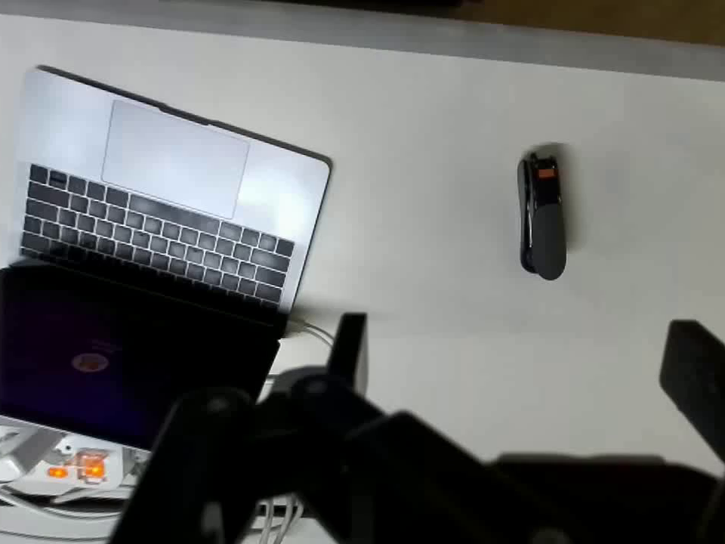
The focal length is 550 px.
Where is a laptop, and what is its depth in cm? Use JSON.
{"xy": [128, 314], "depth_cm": 58.6}
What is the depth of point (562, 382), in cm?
68.3
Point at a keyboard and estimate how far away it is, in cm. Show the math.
Location: (91, 221)
Edge pixels: (26, 209), (288, 266)
Apparent size = √((288 − 26)² + (266 − 209)²) = 268 px
True size ≈ 27.4 cm
Depth = focal length × true size ÷ apparent size = 550 × 27.4 ÷ 268 = 56.2 cm
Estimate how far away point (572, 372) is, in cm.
67.9
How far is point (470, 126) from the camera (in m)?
0.58
